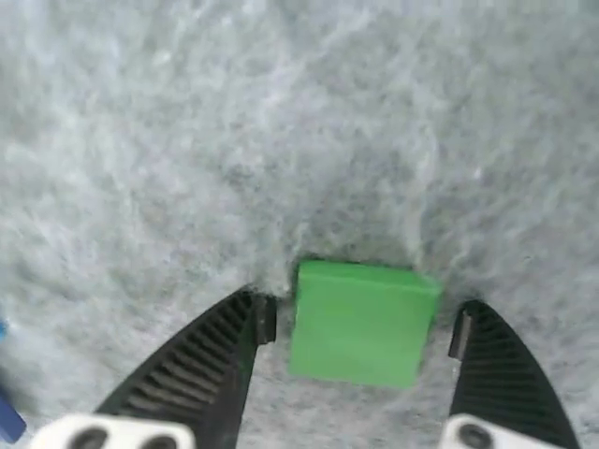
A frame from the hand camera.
**Question:** how far away is the green square seen at (360, 323) from the camera in this shot
**Answer:** around 11.1cm

**Question:** How much jaw opening does the green square seen at (360, 323) require?
**Answer:** around 3.5cm

